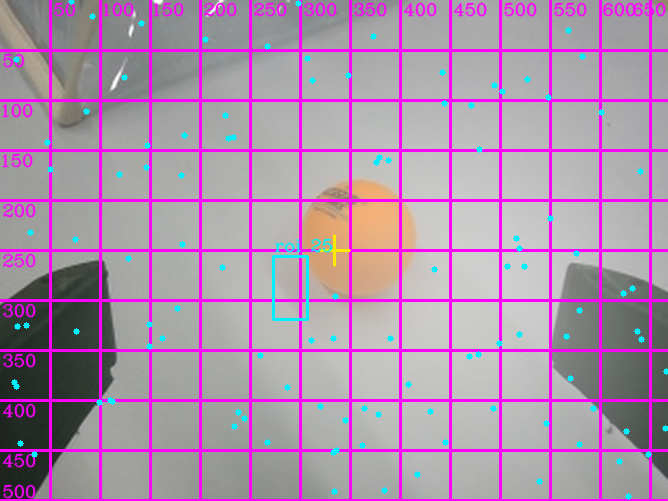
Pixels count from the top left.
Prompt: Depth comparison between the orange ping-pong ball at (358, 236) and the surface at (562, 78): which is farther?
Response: surface at (562, 78)

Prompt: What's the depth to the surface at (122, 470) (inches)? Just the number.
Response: 5

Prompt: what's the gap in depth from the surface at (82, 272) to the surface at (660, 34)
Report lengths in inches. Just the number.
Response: 8

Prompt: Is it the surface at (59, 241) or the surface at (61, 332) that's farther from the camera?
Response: surface at (59, 241)

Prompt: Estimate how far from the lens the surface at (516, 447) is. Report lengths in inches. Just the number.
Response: 6

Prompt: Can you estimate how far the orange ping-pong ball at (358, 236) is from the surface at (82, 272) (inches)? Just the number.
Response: 3

